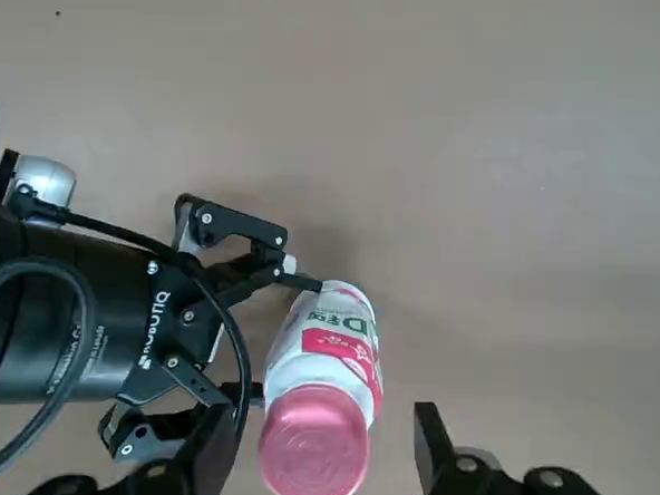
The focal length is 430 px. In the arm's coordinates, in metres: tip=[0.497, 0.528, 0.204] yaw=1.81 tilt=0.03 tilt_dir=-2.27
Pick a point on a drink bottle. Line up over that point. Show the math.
Drink bottle: at (328, 343)
Spot straight below the gripper: (326, 415)
Offset right in the image: about -0.002 m
Offset up in the image: about 0.017 m
Image right, in the arm's axes = (cos(yaw), sin(yaw)) = (cos(1.81), sin(1.81)) = (-0.237, 0.972)
Image up, in the arm's axes = (-sin(yaw), cos(yaw)) = (-0.972, -0.237)
Move = offset right * image right + offset up * image up = -0.002 * (-0.237, 0.972) + 0.017 * (-0.972, -0.237) = (-0.016, -0.006) m
New position = tip + move = (0.497, 0.528) + (-0.016, -0.006) = (0.481, 0.522) m
Distance to move = sqrt((-0.016)^2 + (-0.006)^2) = 0.017 m
Lined up before the move (within 0.02 m)? 0.017 < 0.02, so yes
